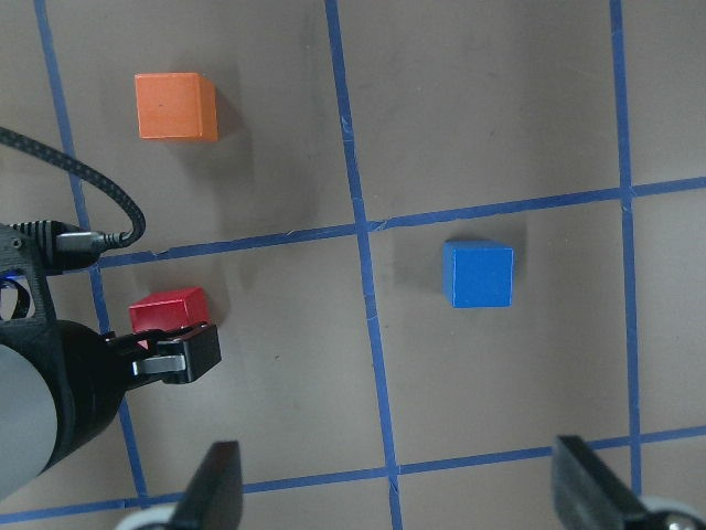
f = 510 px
- Which would survive longer if the image were gradually cropped from the left: the blue block @ (x=477, y=265) or the red block @ (x=182, y=308)?
= the blue block
- Looking through the wrist camera, on which side of the gripper would you not find the blue block @ (x=477, y=265): left or right?
= left
